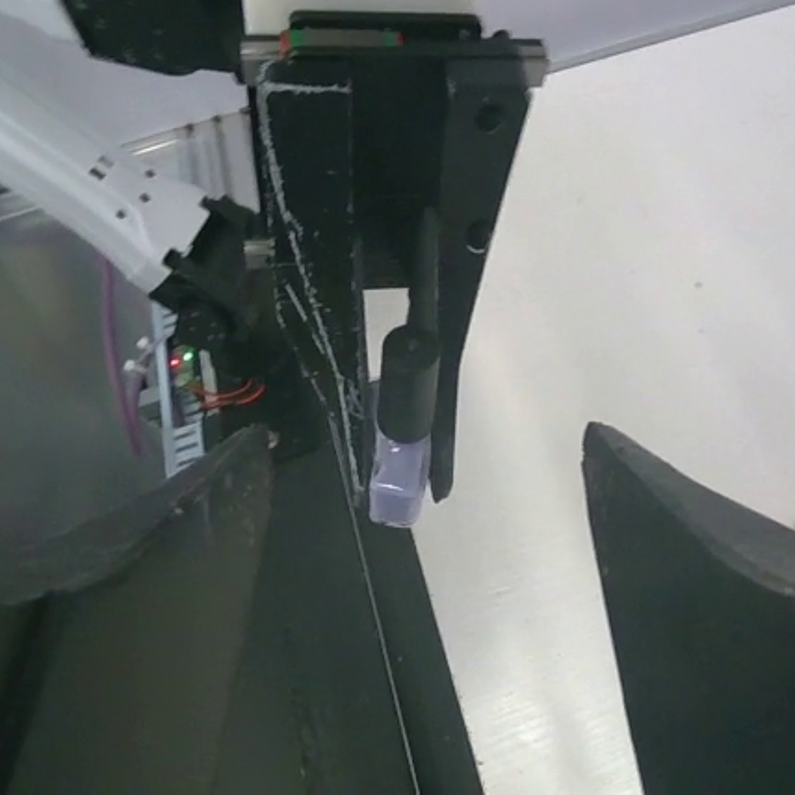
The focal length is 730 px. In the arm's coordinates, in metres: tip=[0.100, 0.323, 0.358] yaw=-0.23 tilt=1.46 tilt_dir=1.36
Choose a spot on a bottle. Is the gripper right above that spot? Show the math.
Bottle: pixel (398, 478)
Spot straight below the gripper: (499, 694)
Gap right in the picture ≈ -0.015 m
Gap up in the picture ≈ 0.014 m
Picture right, in the arm's axes = (cos(yaw), sin(yaw)) = (cos(-0.23), sin(-0.23)) = (0.974, -0.228)
Picture up, in the arm's axes = (-sin(yaw), cos(yaw)) = (0.228, 0.974)
Move = gap right × picture right + gap up × picture up = -0.015 × (0.974, -0.228) + 0.014 × (0.228, 0.974) = (-0.011, 0.017) m
New position = tip + move = (0.100, 0.323) + (-0.011, 0.017) = (0.089, 0.340) m
Distance to move = √((-0.011)² + 0.017²) = 0.02025 m
Lined up (within 0.02 m)? 0.02025 ≥ 0.02, so no
